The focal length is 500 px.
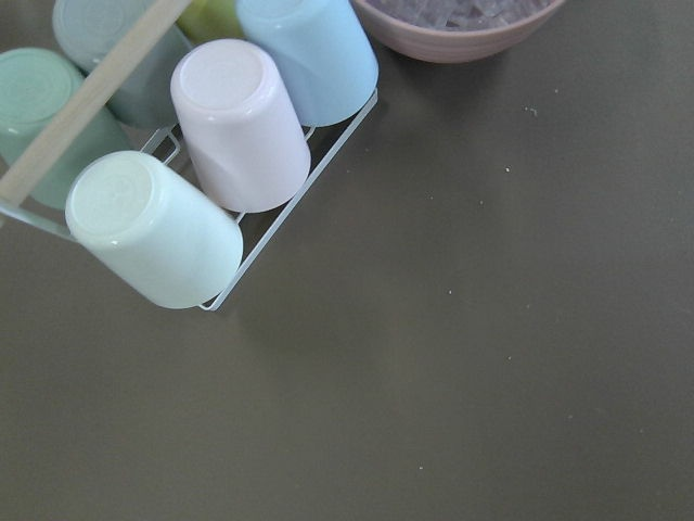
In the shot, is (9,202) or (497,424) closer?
(9,202)

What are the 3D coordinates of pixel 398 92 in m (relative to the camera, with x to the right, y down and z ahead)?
(0.043, -0.143, 0.424)

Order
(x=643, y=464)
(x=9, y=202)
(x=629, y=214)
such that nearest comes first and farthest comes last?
(x=9, y=202), (x=643, y=464), (x=629, y=214)

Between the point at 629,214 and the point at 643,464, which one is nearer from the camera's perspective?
the point at 643,464

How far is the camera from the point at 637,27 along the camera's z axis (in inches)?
16.48

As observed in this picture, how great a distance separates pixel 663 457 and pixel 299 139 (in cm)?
34.1

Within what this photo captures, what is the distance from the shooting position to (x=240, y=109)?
26.2 cm

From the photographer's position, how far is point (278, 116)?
27.9 cm

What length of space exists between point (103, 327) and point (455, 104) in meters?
0.340

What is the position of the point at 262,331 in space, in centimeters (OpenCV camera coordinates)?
(-6.7, 5.4, 39.7)

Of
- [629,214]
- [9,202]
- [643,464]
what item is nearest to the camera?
[9,202]

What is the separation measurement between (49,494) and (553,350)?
0.402 m

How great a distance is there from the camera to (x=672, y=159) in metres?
0.398

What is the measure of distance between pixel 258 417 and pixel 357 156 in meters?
0.221

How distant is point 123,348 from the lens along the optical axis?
1.320ft

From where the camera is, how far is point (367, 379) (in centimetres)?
38.6

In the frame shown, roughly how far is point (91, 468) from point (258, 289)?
0.187 m

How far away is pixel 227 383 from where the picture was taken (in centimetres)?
39.2

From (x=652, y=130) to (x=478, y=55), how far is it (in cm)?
15.7

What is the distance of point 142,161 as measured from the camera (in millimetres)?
262

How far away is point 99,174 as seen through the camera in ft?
0.856

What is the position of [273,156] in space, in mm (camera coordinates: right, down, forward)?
(-43, -62, 292)

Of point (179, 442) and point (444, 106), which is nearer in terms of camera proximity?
point (179, 442)
